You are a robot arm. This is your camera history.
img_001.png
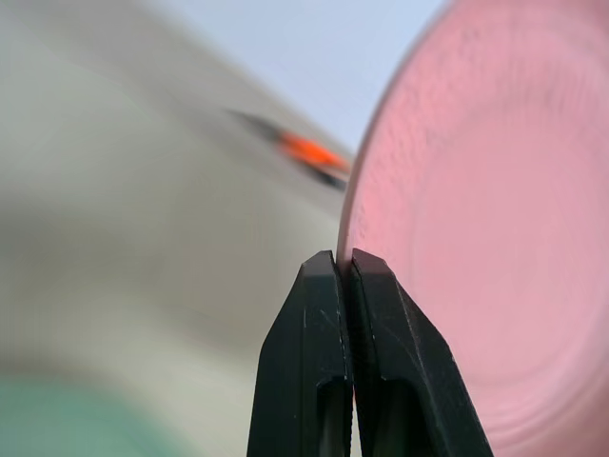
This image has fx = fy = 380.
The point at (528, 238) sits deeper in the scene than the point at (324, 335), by 3.4 inches.
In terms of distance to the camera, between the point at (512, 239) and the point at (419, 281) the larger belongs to the point at (512, 239).
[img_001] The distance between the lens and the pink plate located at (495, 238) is 5.6 inches.
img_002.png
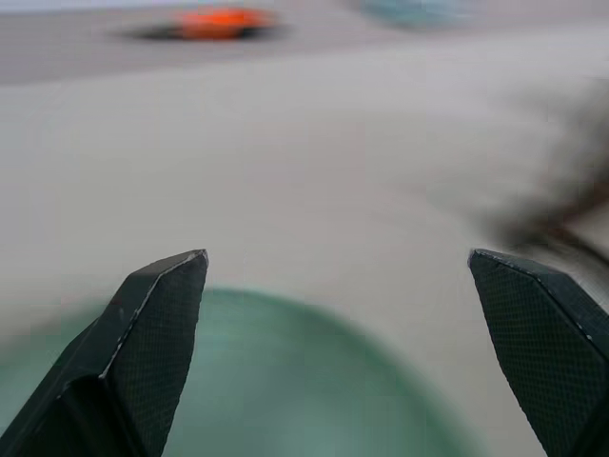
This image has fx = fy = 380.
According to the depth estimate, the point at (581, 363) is 2.4 inches from the camera.
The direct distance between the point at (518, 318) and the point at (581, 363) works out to 0.7 inches.
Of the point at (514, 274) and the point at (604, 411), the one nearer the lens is the point at (604, 411).
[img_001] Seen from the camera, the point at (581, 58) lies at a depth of 6.1 inches.
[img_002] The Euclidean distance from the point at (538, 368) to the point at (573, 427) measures 0.4 inches.
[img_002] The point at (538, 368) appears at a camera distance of 2.8 inches.
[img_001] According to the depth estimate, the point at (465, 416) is 2.2 inches from the camera.
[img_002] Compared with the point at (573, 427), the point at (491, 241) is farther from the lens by 5.8 inches.
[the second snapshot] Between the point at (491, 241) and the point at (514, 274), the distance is 5.6 inches.
